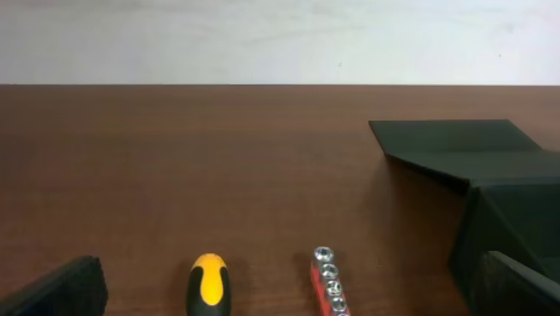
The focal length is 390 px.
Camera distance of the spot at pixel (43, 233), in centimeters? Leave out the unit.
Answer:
33.9
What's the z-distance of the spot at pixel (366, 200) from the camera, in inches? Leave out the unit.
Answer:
15.2
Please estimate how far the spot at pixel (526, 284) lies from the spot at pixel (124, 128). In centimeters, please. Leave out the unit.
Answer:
48.3
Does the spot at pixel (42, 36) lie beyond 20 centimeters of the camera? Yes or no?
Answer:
Yes
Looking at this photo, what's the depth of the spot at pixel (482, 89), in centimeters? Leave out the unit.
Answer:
63.2
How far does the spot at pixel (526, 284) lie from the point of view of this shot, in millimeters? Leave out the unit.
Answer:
76
